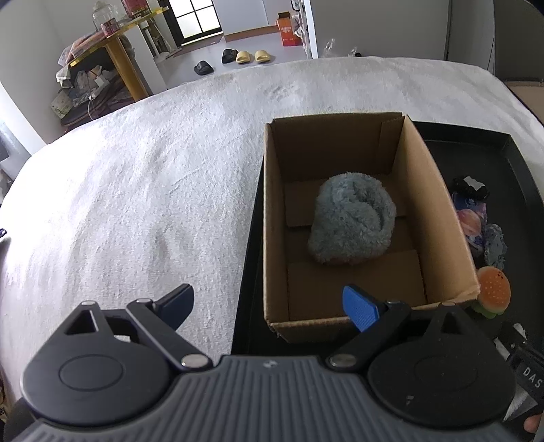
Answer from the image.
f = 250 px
Of the yellow table at (119, 50) and the orange box at (287, 31), which is a longer way from the camera? -> orange box
What distance is the cardboard box at (438, 204) from the camera at, in cm? Leave out the unit. -> 16.9
How far is the white fuzzy cover at (136, 190) from me, looking through this camera, in cm? Leave out the unit. -> 38.3
What's the distance to the spot at pixel (261, 155) from the camera position, in cm? Leave out the unit. -> 35.2
